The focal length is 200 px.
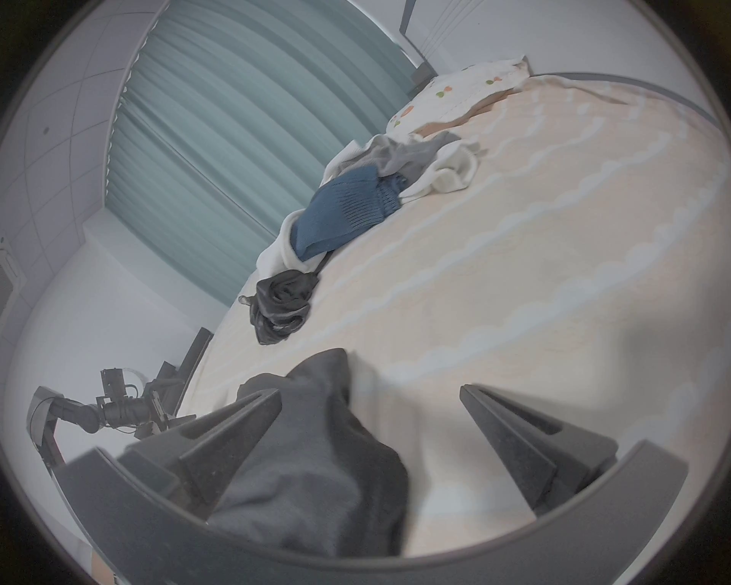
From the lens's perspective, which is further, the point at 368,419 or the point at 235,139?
the point at 235,139

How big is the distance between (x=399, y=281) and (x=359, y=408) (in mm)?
115

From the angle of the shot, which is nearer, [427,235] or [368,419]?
[368,419]

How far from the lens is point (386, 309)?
0.174 metres

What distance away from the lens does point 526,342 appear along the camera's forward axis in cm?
8.2

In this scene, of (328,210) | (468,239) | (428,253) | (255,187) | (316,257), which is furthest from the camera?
(255,187)

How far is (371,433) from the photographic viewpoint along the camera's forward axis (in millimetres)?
111

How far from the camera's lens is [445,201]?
0.687ft

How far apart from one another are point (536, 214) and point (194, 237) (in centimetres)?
259.0

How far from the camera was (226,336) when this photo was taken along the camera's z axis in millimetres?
743

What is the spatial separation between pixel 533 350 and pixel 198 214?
2383 mm

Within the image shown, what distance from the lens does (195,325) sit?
6.995 ft

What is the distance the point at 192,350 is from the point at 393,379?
299.2 cm

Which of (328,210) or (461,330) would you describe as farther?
(328,210)

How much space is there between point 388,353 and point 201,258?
8.768 feet

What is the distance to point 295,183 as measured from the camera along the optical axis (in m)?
1.358

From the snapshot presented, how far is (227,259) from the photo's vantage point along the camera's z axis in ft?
6.264

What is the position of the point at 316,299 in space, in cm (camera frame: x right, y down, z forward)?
(-7.5, 0.9, 29.8)

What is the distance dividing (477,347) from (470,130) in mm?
409

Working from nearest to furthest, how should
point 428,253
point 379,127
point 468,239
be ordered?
point 468,239, point 428,253, point 379,127

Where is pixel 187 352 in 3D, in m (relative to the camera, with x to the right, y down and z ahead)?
(-2.264, 0.754, 1.930)

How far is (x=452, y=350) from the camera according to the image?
0.110m

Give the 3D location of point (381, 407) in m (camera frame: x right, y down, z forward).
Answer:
(0.011, 0.075, 0.119)
